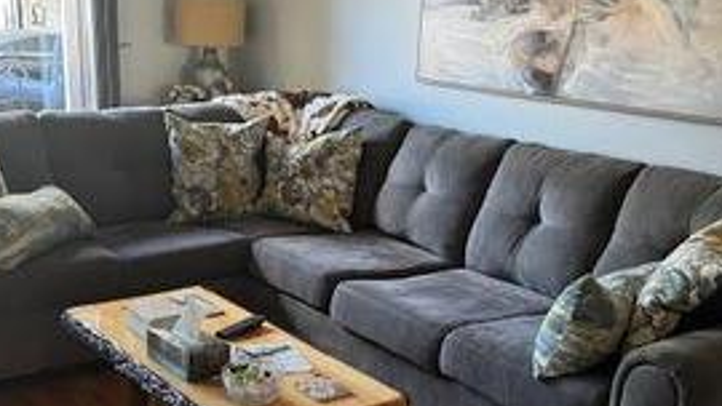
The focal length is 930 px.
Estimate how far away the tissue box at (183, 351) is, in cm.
238.1
